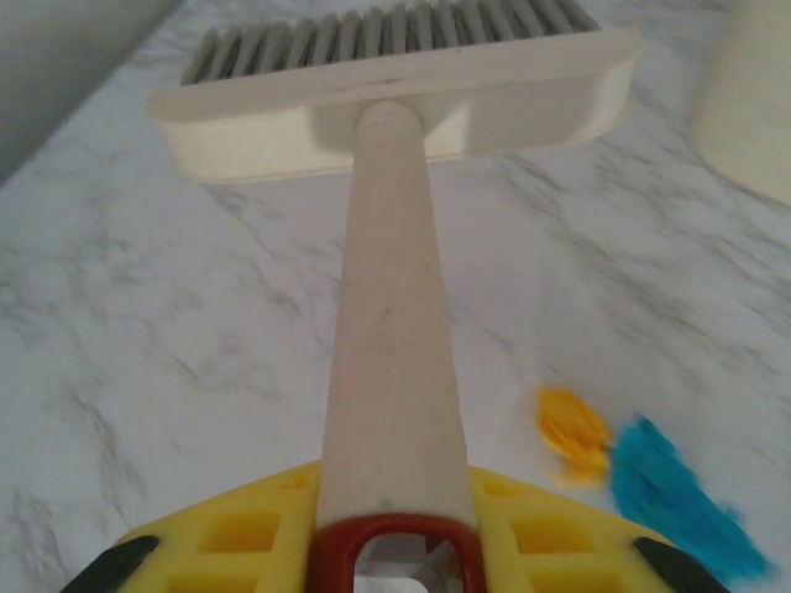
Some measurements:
Operator: With a tolerance of 3 cm, is the gripper pointed at the brush at (396, 87)? Format: JSON
Robot: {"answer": false}
Operator: Suppose you drive the end effector forward by 20 cm. Would you still come up short of the paper scraps at (617, 457)? Format: JSON
Robot: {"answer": false}
Operator: How far is the brush at (396, 87) beyond where the jaws currently end, along the gripper axis? (Unit: cm) Format: JSON
Robot: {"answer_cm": 8.2}
